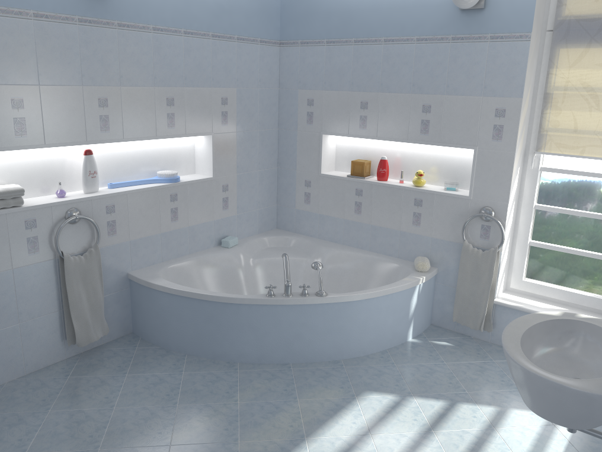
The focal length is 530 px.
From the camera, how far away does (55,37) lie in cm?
290

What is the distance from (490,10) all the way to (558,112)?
761mm

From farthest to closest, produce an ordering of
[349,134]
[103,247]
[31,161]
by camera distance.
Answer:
[349,134] > [103,247] > [31,161]

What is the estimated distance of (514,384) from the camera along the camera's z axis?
3.18 m

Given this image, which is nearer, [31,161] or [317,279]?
[31,161]

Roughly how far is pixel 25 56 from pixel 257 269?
216 centimetres

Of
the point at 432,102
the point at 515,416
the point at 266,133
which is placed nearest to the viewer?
the point at 515,416

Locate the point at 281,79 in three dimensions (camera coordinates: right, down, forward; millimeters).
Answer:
(-166, -1224, 4388)

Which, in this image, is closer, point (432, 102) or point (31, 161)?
point (31, 161)

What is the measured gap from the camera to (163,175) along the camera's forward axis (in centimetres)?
371

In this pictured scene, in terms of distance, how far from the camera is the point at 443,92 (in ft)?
11.7

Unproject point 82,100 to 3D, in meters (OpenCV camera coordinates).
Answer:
(-1.28, -0.74, 3.09)

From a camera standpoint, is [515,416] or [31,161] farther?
[31,161]

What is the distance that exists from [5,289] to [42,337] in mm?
407

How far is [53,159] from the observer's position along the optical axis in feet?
10.5

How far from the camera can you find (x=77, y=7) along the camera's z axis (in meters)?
2.96

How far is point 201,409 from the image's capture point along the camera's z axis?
112 inches

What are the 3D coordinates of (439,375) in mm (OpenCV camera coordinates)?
(854, 924, 3245)

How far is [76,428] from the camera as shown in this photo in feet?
8.72

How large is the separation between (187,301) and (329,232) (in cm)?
149

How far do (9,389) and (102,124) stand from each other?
63.9 inches

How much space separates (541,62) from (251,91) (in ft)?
6.86

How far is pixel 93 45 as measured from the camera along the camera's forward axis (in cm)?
308
